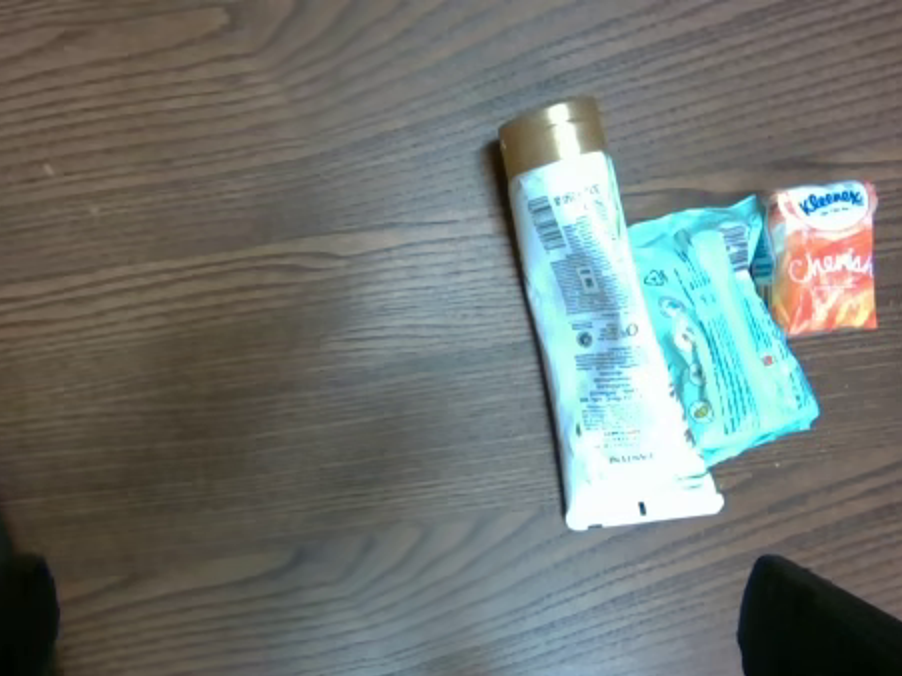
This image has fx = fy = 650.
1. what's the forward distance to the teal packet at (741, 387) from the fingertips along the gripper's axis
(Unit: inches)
Approximately 8.3 inches.
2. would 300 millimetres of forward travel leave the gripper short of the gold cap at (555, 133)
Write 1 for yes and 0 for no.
0
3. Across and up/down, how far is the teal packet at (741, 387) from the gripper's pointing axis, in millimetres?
Right 175 millimetres, down 79 millimetres.
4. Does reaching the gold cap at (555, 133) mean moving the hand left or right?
Right.
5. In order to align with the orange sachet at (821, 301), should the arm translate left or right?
Right.
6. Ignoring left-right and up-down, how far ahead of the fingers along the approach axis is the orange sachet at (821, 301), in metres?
Approximately 0.225 metres.
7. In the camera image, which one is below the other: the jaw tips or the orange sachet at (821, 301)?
The jaw tips.
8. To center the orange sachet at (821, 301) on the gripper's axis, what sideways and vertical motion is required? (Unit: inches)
Right 8.3 inches, down 1.5 inches.
